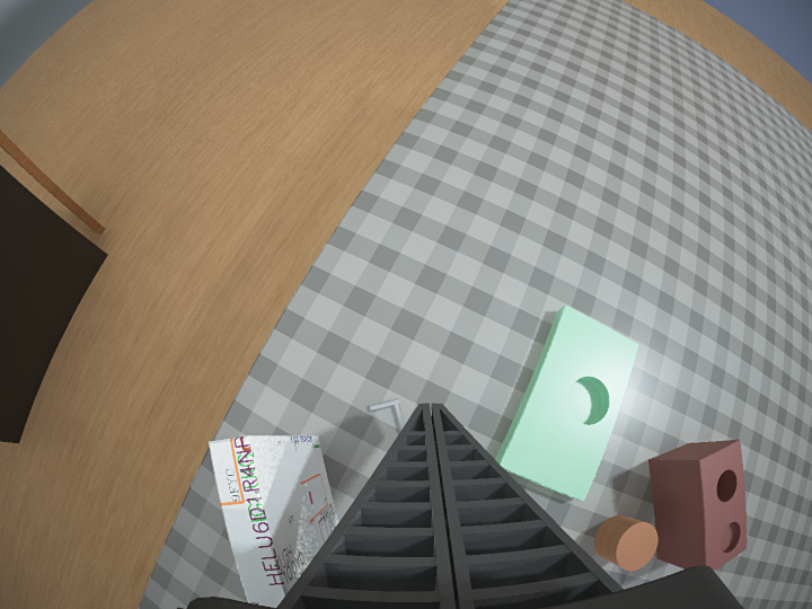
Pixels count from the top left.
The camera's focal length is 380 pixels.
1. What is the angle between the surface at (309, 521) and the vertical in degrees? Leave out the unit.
0
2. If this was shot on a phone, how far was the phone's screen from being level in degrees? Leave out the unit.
19
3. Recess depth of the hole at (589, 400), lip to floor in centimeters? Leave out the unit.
1.1
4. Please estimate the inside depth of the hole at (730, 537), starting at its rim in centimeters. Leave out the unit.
0.5
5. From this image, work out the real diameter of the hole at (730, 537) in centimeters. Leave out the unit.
1.8
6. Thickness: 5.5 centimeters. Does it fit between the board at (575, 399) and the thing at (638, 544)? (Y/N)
N
